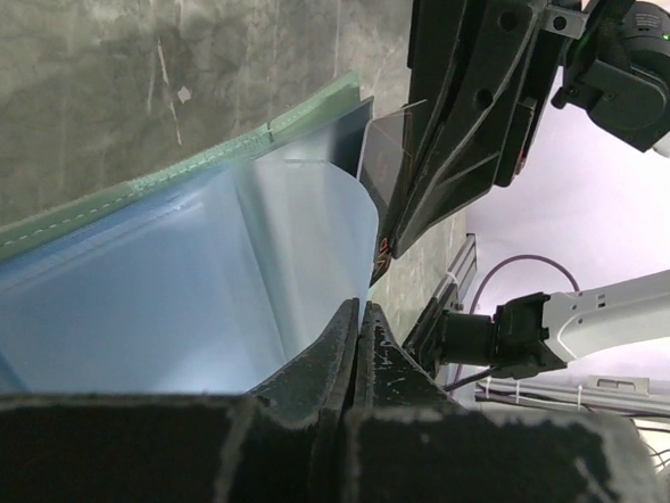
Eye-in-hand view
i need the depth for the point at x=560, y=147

28.7 inches.

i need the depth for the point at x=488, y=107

8.5 inches.

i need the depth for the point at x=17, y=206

6.2 inches.

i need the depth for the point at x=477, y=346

22.4 inches.

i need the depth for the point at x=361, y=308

5.2 inches.

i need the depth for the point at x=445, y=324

23.0 inches.

